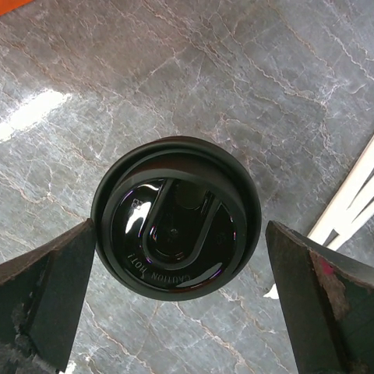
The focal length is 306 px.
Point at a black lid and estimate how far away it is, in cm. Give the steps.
Pixel: (177, 217)
Endpoints: (162, 139), (190, 298)
Span in the image = √((190 − 162)² + (298 − 139)²) = 161 px
Actual span ≈ 8.0 cm
Distance from the camera = focal length × actual span / span in the image = 306 × 8.0 / 161 = 15.2 cm
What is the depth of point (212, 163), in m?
0.147
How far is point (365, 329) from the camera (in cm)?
7.0
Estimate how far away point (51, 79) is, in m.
0.232
